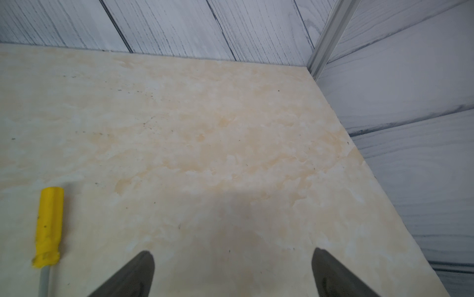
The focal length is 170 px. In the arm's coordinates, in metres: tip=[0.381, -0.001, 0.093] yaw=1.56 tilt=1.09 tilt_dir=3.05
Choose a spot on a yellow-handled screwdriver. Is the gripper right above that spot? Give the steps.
Yellow-handled screwdriver: at (48, 226)
Spot straight below the gripper: (222, 266)
Offset right in the image ≈ -0.158 m
Offset up in the image ≈ 0.024 m
Image right, in the arm's axes = (cos(yaw), sin(yaw)) = (cos(1.56), sin(1.56)) = (0.011, 1.000)
Image up, in the arm's axes = (-sin(yaw), cos(yaw)) = (-1.000, 0.011)
Move = offset right · image right + offset up · image up = -0.158 · (0.011, 1.000) + 0.024 · (-1.000, 0.011) = (-0.026, -0.158) m
Goal = tip + move = (0.381, -0.001) + (-0.026, -0.158) = (0.355, -0.159) m
Distance to move = √((-0.026)² + (-0.158)²) = 0.160 m
Lined up (within 0.02 m)? 0.160 ≥ 0.02, so no
